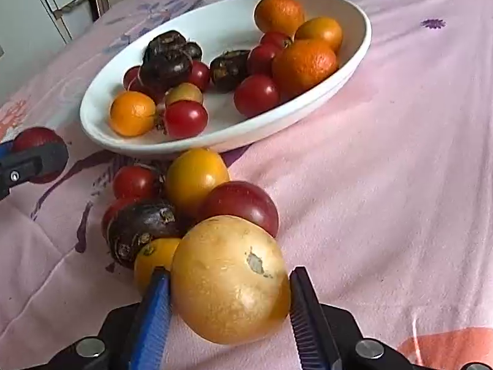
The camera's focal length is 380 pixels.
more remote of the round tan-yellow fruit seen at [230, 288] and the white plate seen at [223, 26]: The white plate.
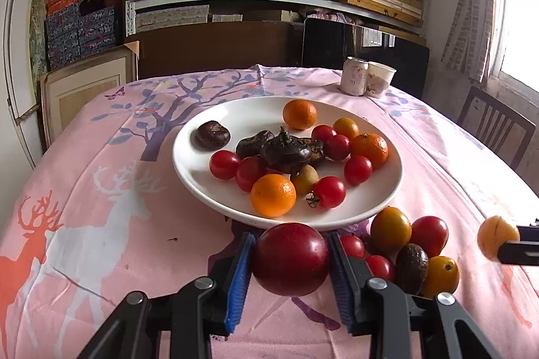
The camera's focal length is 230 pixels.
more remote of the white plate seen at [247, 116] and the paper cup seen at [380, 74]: The paper cup.
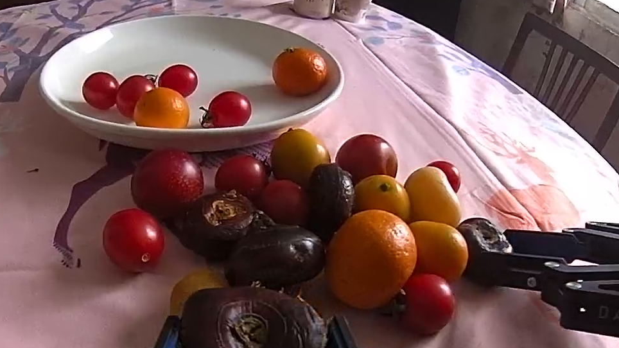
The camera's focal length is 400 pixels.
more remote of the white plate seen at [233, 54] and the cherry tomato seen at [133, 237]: The white plate.
